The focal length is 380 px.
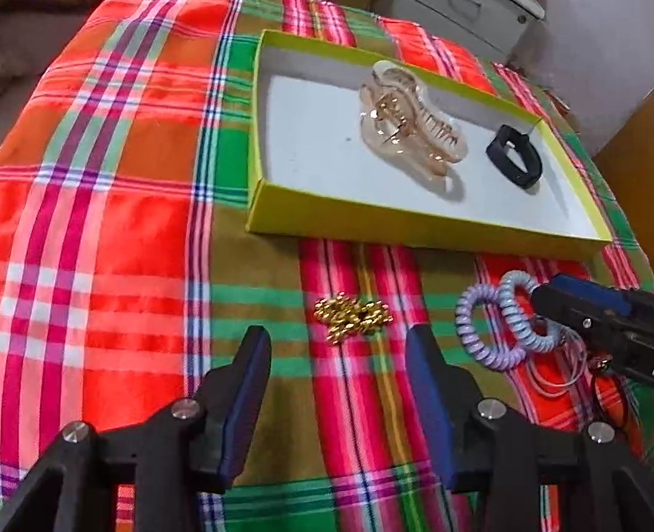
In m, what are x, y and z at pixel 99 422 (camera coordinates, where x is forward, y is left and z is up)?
(0.114, 0.084, -0.059)

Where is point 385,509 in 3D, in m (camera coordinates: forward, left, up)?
(0.134, -0.023, -0.101)

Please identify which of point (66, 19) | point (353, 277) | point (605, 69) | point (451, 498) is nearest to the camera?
point (451, 498)

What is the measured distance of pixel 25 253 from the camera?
5.08 inches

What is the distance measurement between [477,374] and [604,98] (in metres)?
1.512

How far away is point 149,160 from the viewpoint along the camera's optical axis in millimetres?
178

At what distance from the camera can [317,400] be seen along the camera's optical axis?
152mm

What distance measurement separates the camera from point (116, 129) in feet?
0.588

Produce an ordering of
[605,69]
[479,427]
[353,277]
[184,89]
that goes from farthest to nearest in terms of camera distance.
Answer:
1. [605,69]
2. [184,89]
3. [353,277]
4. [479,427]

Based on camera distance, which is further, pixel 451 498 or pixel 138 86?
pixel 138 86

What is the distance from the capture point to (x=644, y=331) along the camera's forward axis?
0.137 meters

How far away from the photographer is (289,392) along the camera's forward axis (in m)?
0.150

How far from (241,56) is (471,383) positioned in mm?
266

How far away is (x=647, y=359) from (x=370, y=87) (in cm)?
22.9

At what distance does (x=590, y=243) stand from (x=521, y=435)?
0.774 ft

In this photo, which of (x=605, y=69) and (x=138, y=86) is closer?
(x=138, y=86)

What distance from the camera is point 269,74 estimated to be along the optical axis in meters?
0.248

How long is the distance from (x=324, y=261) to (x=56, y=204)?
0.136 meters

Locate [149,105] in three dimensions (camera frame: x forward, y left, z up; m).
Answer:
(0.196, 0.107, 0.094)

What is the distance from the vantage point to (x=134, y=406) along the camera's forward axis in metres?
0.123

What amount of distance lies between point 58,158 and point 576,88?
158.4cm

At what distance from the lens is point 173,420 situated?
75mm

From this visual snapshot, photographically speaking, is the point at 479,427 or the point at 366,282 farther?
the point at 366,282
